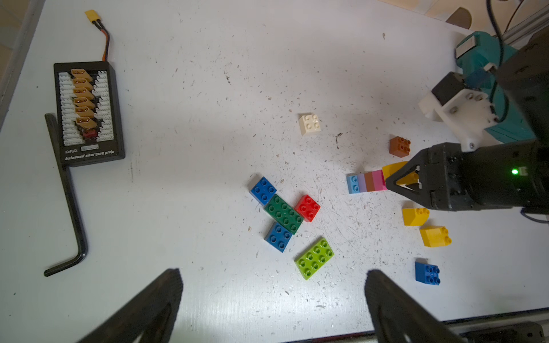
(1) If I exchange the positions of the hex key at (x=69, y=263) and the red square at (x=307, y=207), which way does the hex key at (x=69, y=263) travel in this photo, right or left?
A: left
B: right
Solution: B
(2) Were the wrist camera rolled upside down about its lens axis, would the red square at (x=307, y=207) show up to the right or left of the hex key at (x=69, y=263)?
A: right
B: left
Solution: B
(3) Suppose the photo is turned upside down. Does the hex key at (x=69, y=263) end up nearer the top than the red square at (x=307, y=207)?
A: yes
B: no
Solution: A
